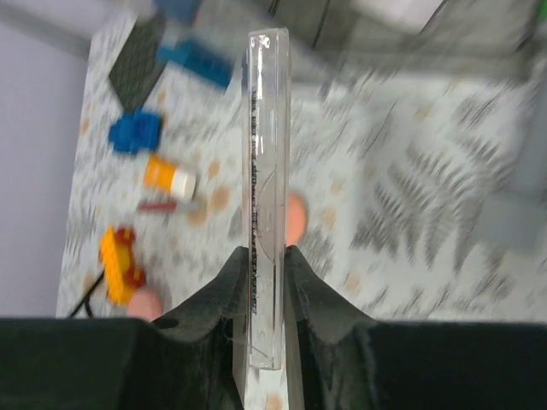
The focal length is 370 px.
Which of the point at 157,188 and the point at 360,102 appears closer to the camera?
the point at 360,102

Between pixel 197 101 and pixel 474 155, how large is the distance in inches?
13.03

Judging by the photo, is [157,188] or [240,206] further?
[157,188]

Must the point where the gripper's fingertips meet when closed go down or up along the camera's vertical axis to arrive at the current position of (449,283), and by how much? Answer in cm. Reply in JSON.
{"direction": "down", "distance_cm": 3.3}

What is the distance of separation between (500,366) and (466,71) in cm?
28.4

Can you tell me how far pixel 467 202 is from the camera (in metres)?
0.251

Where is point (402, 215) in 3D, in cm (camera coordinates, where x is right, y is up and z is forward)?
(9.7, -0.8, 27.9)

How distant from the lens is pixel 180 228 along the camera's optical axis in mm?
450

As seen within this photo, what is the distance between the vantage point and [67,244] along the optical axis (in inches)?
25.68

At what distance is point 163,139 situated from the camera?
50.3cm

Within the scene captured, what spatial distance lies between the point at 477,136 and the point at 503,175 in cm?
3.3

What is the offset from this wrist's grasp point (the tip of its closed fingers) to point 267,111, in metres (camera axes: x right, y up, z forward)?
(0.001, 0.049, -0.032)

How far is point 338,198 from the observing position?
316mm

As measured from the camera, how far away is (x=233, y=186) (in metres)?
0.400

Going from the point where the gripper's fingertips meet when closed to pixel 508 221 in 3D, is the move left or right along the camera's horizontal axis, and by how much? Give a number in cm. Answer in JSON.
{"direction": "right", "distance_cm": 13.4}

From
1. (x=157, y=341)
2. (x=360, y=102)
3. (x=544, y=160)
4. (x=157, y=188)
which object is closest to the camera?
(x=157, y=341)

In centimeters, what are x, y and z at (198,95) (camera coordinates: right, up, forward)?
(-9.5, 13.9, 46.7)

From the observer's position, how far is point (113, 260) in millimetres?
485

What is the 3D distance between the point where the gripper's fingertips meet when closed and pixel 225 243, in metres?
0.253

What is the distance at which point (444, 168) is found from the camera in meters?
0.265

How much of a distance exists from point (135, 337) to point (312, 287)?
69mm

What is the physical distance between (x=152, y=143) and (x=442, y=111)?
1.195 feet

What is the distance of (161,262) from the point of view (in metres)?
0.463

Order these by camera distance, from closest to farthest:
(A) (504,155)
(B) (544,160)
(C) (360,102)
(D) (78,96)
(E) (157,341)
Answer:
(E) (157,341) < (B) (544,160) < (A) (504,155) < (C) (360,102) < (D) (78,96)

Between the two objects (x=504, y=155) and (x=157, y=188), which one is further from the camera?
(x=157, y=188)

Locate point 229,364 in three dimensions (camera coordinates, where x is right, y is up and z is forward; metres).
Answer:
(-0.008, -0.028, 0.065)

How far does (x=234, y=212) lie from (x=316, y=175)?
10.6 cm
